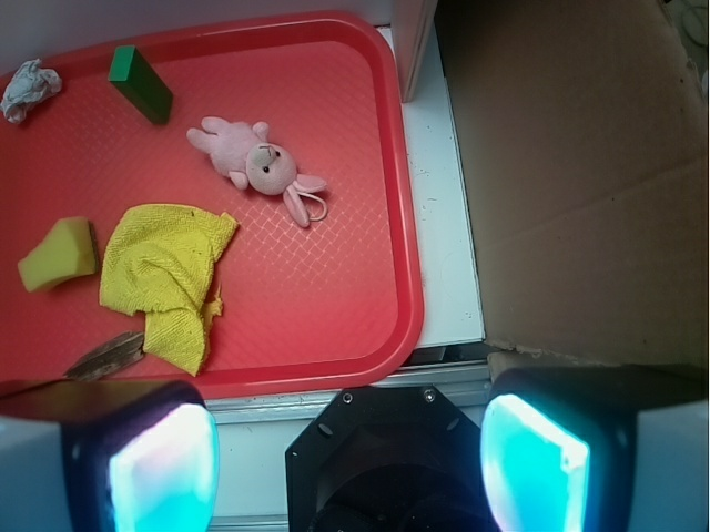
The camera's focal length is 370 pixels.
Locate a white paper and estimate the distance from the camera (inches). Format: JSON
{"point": [30, 88], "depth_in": 11}
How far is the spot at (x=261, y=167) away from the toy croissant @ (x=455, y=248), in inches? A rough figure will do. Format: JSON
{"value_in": null}
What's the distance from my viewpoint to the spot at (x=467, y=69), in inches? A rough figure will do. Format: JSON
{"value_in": 10}
